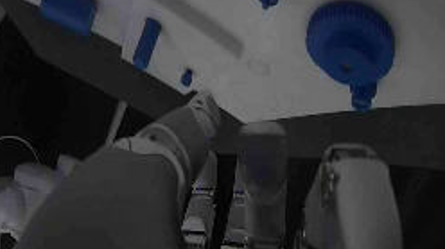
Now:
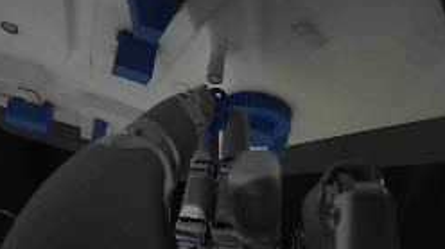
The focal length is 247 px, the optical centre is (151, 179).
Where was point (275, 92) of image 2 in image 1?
[385, 10]
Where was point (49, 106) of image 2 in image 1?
[92, 2]
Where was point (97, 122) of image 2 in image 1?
[149, 24]
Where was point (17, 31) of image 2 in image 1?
out of view
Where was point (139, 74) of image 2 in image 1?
out of view
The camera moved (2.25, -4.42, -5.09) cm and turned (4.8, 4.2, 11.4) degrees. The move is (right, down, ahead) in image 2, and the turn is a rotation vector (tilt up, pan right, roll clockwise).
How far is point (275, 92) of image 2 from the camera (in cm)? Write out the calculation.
Match in image 1: (385, 10)
Lens distortion: too large to triangulate
Depth by eye ≈ 15.4 cm
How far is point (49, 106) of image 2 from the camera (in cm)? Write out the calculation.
Match in image 1: (92, 2)
Lens distortion: too large to triangulate
Depth by eye ≈ 29.5 cm
